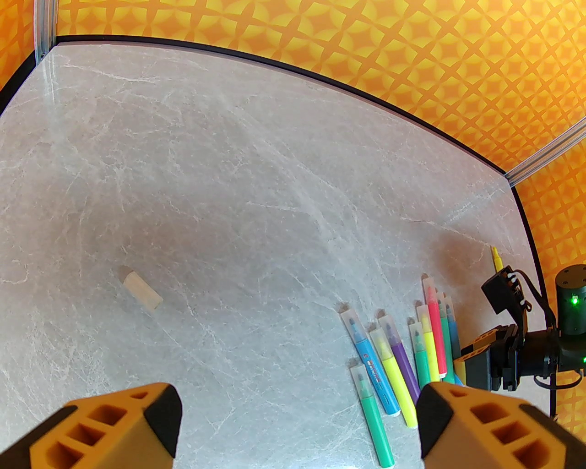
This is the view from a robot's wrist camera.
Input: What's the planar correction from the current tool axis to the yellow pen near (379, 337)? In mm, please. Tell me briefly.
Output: Shift 107 millimetres to the right and 147 millimetres down.
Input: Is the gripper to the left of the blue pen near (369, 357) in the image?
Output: yes
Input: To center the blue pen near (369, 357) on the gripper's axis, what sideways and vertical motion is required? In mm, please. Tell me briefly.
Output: It's 91 millimetres to the right and 152 millimetres down.
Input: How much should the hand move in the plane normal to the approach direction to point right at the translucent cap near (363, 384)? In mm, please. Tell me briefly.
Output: Move 84 millimetres to the right and 171 millimetres down.
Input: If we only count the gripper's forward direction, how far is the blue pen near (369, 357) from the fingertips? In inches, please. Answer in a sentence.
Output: The forward distance from the fingertips along the gripper's pointing direction to the blue pen near (369, 357) is 5.7 inches.
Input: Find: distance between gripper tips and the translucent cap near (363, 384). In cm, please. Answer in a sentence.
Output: From the fingertips, the distance to the translucent cap near (363, 384) comes to 22.7 centimetres.
